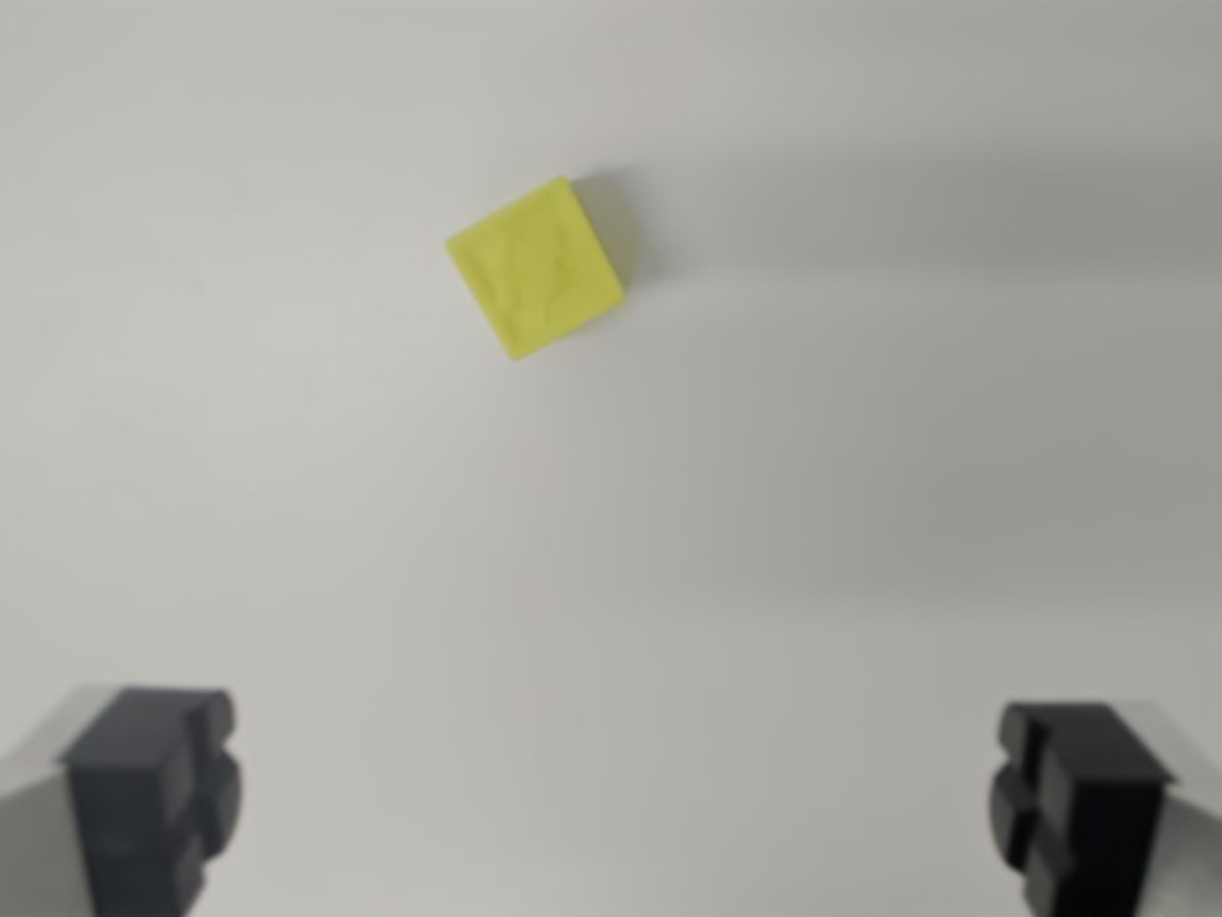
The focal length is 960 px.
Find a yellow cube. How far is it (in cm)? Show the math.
Location: (537, 268)
Endpoints: (504, 208), (572, 332)
Apparent span = √((572 - 504)² + (332 - 208)²) = 141 px
Physical span ≈ 5.5 cm
Depth = focal length × physical span / apparent span = 960 × 5.5 / 141 = 37.4 cm
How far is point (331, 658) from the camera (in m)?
0.482
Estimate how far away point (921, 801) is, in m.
0.488
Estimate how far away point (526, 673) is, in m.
0.480
